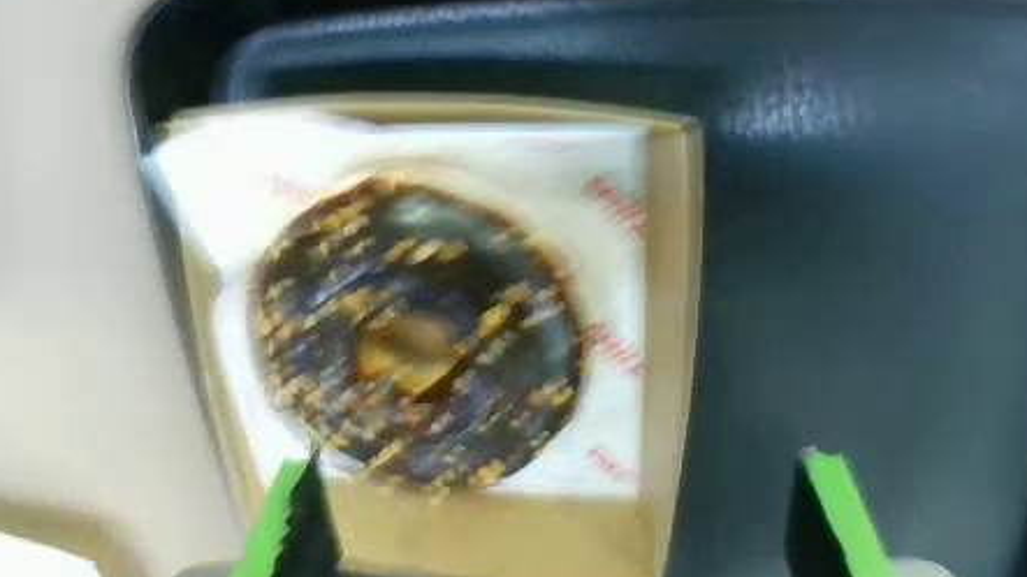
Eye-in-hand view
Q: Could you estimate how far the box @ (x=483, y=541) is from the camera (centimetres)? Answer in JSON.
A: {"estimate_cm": 25.0}
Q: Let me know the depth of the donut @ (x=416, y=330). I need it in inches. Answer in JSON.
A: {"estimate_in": 8.2}
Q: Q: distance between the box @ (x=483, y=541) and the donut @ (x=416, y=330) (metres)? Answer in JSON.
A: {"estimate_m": 0.083}
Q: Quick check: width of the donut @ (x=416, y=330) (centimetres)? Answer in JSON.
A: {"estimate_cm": 8.9}
